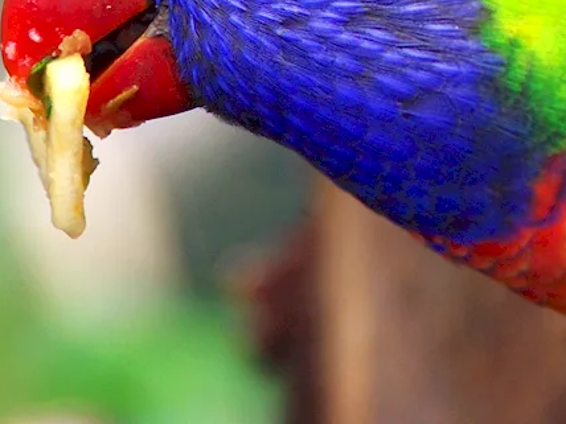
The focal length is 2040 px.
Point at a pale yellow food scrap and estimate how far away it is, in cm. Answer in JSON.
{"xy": [56, 131], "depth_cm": 19.3}
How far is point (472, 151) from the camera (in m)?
0.192
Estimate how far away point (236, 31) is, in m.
0.193
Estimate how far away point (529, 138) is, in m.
0.191
